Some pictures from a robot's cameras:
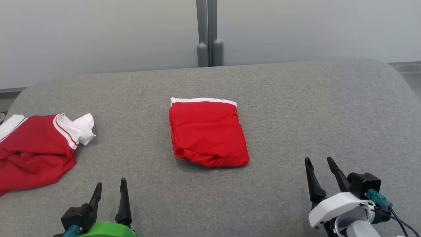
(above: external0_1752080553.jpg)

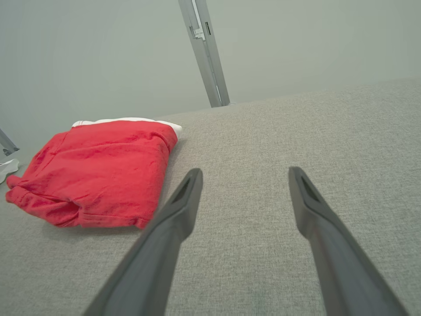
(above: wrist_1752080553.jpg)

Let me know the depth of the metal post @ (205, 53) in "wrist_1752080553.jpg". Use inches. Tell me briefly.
I'd estimate 27 inches.
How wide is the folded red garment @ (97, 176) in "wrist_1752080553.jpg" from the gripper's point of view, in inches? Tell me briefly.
About 7 inches across.
